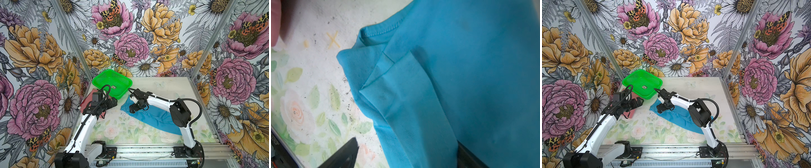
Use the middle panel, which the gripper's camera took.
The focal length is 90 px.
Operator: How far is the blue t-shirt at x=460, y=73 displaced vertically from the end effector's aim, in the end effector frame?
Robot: 0.059 m up
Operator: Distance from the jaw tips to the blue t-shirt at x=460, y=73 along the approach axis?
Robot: 0.026 m
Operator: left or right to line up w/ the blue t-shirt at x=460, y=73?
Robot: right
